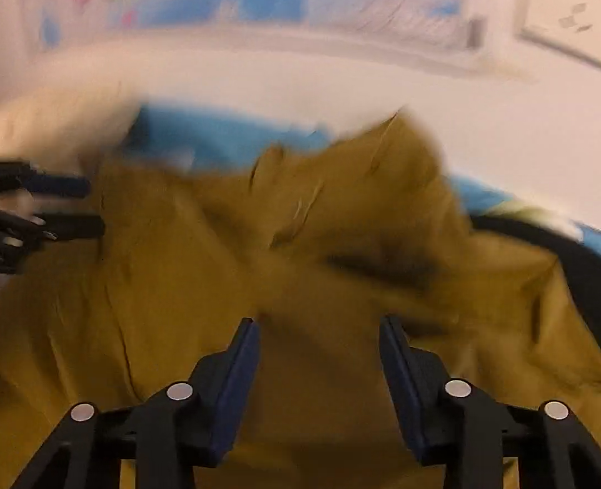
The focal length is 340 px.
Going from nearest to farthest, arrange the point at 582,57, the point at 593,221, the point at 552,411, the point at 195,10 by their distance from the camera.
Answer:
the point at 552,411 → the point at 582,57 → the point at 593,221 → the point at 195,10

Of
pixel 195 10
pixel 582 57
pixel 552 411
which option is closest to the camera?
pixel 552 411

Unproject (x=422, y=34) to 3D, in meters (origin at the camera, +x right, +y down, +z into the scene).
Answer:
(0.092, -0.161, 0.214)

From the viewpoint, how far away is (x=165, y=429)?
0.066m

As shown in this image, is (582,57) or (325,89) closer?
(582,57)

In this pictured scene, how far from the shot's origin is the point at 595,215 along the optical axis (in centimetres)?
21.4

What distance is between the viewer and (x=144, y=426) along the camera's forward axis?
6.5cm

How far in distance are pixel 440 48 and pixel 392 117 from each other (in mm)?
72

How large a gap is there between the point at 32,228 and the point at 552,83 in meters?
0.374

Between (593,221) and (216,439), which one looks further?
(593,221)

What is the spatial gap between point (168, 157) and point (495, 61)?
408mm

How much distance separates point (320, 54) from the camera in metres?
0.266

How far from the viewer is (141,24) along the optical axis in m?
0.333

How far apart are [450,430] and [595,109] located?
0.849 ft

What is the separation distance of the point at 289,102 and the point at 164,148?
8.49 inches

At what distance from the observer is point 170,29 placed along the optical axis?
1.051 feet

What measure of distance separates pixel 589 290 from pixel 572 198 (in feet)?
0.259

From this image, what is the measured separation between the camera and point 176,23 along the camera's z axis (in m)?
0.311

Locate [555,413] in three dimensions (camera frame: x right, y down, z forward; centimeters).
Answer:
(6.4, 4.3, 6.1)

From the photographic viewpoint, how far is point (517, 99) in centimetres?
20.5

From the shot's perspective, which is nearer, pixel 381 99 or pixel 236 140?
pixel 381 99

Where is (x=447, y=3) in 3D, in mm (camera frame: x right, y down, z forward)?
(106, -178, 189)

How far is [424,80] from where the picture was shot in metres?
0.238
